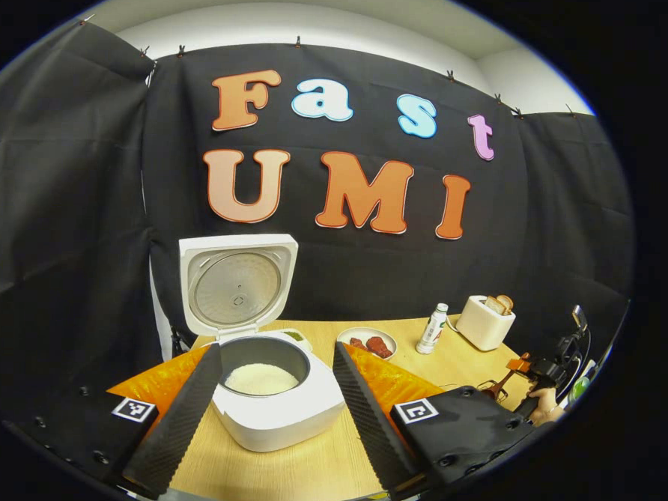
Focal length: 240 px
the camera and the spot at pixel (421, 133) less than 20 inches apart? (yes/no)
No.
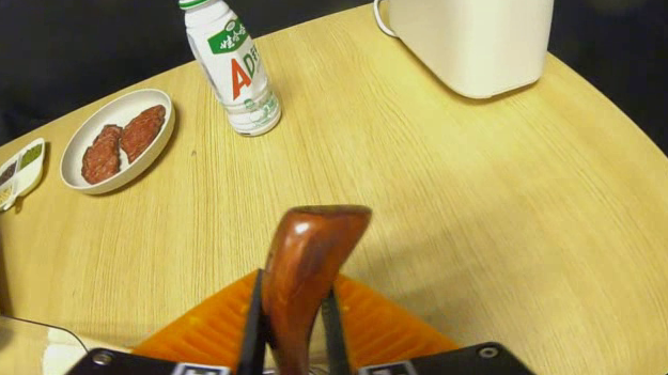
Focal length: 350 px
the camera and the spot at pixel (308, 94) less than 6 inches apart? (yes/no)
No.
